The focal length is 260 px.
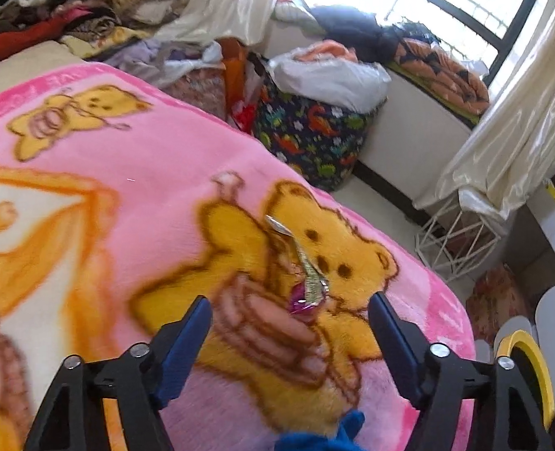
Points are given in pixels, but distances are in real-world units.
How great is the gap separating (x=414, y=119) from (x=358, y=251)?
3.915 ft

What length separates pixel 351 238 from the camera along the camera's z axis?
24.4 centimetres

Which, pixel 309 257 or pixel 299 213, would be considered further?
pixel 299 213

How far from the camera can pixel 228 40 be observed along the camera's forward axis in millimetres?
1076

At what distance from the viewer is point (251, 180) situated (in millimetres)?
227

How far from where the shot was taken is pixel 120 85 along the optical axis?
1.073ft

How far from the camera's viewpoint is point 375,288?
0.716ft

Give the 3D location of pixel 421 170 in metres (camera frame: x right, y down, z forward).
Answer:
(0.770, -0.301, 1.190)

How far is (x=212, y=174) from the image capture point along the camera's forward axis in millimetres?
217

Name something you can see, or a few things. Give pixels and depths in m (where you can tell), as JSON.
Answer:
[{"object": "yellow-rimmed bin", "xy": [531, 366]}, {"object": "dinosaur-print basket", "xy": [312, 138], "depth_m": 0.969}, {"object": "wrapper", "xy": [306, 279], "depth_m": 0.164}]

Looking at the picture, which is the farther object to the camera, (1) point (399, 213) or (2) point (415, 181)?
(1) point (399, 213)

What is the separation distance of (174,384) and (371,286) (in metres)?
0.193

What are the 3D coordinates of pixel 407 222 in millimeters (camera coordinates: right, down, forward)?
(746, -25, 1329)

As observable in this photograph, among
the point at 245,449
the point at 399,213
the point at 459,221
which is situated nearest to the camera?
the point at 245,449

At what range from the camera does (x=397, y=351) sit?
7.5cm

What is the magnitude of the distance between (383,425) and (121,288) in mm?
199

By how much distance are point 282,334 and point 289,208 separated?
0.111 metres

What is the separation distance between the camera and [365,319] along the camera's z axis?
194mm
